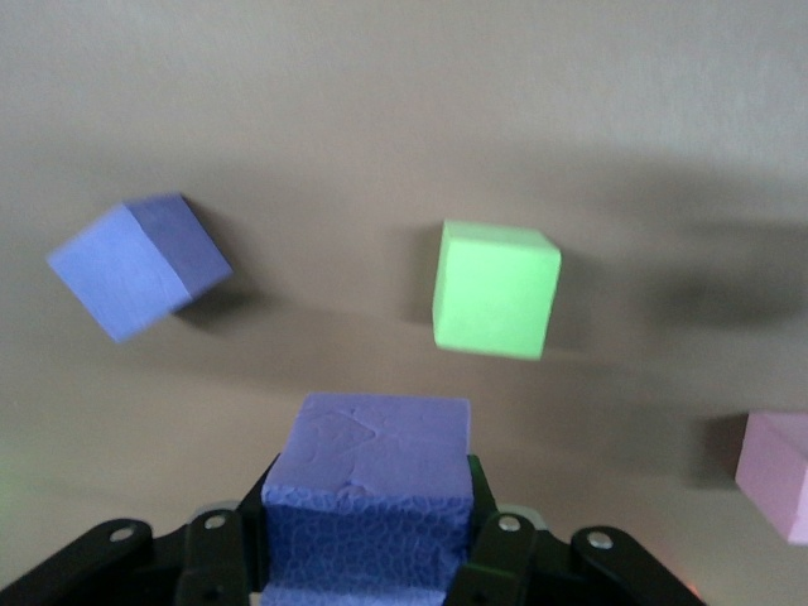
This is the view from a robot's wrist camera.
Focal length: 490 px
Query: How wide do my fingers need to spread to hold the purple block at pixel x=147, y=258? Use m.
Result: 0.081 m
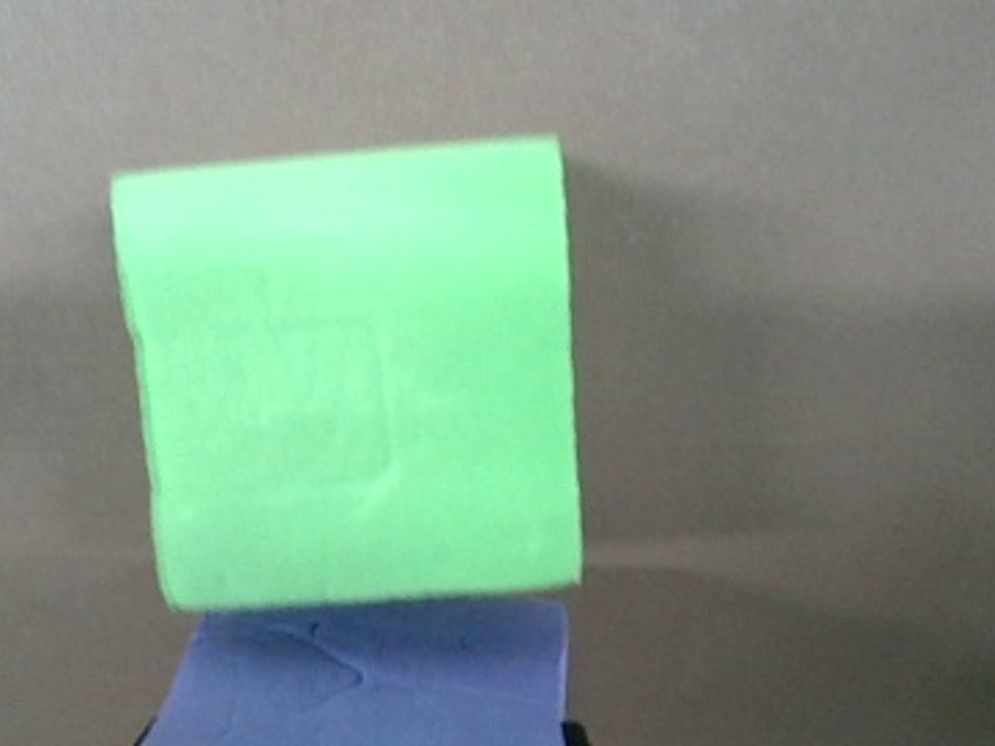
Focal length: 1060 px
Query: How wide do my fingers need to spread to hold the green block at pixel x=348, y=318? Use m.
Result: 0.057 m
